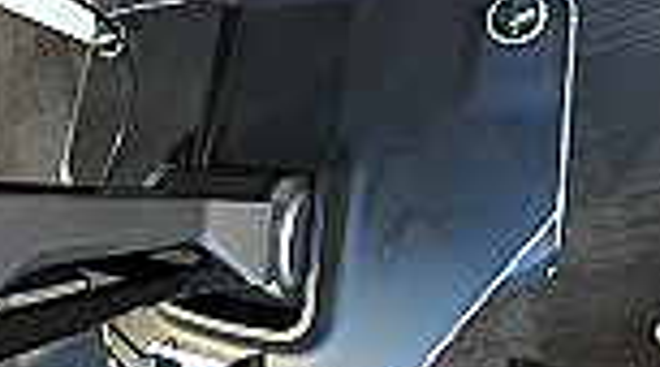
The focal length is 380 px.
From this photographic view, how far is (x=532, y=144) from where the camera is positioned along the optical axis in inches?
14.52

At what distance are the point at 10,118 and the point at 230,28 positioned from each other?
88.8 centimetres

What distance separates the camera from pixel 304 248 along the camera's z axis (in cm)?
37.9

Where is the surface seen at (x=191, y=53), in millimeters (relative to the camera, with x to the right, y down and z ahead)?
(-191, -179, 521)

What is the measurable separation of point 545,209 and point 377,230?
0.16 metres

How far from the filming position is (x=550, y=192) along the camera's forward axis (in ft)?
1.17

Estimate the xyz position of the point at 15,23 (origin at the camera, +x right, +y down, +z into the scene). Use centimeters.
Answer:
(-86.8, -44.0, 102.3)

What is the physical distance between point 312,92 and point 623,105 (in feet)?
1.63

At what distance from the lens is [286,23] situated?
1.725 feet

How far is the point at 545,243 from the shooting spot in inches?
13.95

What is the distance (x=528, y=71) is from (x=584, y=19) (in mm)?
351

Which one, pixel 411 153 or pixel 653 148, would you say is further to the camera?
pixel 653 148

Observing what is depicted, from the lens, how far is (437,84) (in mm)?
407

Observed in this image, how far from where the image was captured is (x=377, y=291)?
38.0 centimetres

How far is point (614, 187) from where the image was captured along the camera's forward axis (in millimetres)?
595

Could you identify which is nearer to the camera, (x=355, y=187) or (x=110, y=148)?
(x=355, y=187)

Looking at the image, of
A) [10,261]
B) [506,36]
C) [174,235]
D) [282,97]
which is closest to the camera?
[10,261]

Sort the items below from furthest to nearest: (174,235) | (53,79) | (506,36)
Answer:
(53,79) → (506,36) → (174,235)

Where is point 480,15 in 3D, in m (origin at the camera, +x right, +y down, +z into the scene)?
(0.159, -0.177, 0.404)

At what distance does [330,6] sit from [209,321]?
423mm

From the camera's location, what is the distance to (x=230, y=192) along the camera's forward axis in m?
0.36

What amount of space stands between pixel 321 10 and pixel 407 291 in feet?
1.24

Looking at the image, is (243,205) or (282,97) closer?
(243,205)
